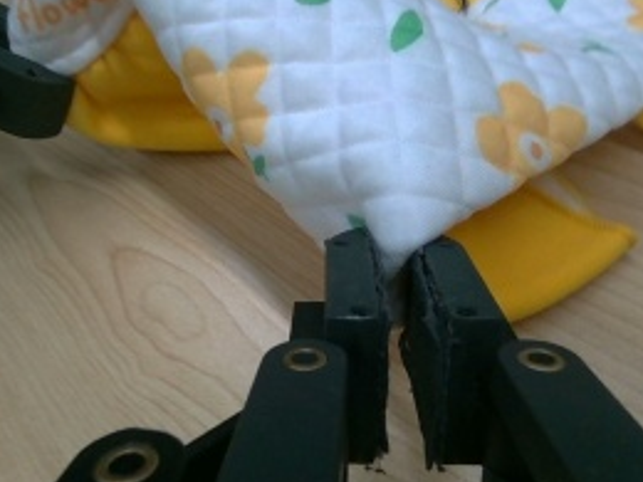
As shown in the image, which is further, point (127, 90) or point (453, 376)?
point (127, 90)

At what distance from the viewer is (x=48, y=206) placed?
189 mm

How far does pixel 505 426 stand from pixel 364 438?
0.02 m

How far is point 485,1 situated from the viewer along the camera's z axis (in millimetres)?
172

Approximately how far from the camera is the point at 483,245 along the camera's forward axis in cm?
14.1

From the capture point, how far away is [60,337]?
156 millimetres

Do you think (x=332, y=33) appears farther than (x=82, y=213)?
No

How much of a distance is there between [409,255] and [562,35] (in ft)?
0.32

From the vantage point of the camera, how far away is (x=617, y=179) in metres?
0.16

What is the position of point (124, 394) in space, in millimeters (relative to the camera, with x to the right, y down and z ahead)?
(-51, 40, 143)

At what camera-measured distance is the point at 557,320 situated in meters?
0.13

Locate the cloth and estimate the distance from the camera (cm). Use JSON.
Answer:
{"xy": [377, 80], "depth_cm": 10.9}

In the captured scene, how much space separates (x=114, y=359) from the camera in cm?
14.9

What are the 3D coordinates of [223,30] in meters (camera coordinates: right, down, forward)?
(-0.020, -0.044, 0.113)

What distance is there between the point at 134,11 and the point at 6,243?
8.7 centimetres

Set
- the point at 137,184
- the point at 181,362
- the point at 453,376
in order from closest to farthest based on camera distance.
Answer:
the point at 453,376
the point at 181,362
the point at 137,184

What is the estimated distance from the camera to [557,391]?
6.2 cm
